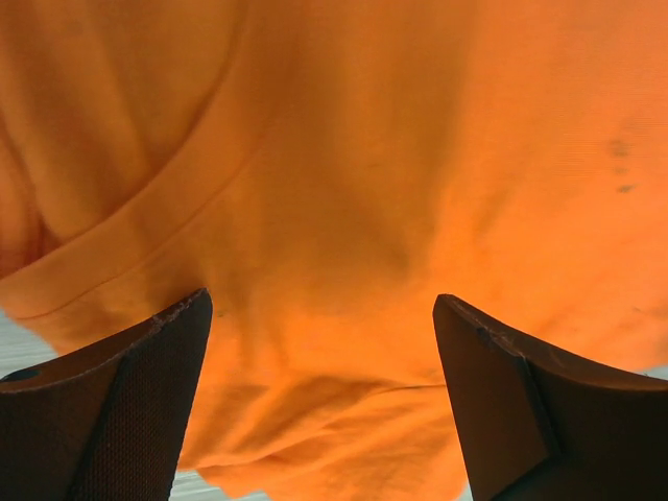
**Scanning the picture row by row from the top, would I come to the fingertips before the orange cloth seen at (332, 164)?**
No.

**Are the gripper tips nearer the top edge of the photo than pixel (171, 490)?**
Yes.

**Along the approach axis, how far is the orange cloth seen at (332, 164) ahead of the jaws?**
2.7cm.

